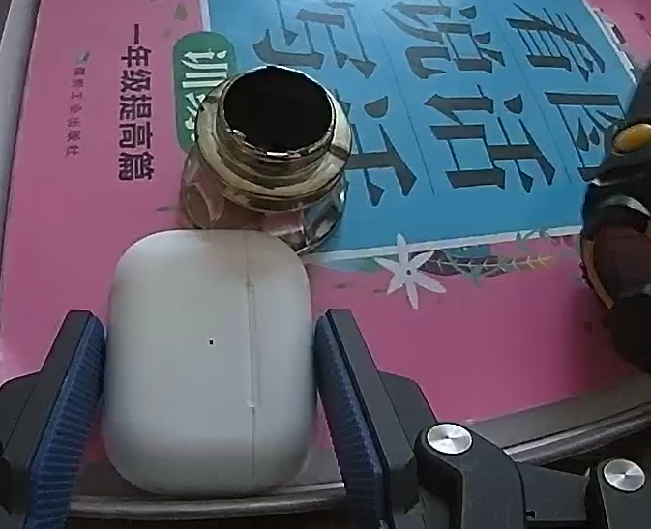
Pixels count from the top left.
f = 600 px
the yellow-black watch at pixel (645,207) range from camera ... 5.4 inches
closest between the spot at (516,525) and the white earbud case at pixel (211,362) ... The spot at (516,525)
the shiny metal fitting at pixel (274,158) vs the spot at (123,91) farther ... The spot at (123,91)
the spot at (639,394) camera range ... 6.0 inches
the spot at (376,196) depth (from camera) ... 6.4 inches
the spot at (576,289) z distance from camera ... 6.4 inches
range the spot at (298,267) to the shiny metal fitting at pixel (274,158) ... 0.9 inches
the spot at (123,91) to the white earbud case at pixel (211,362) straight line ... 3.7 inches
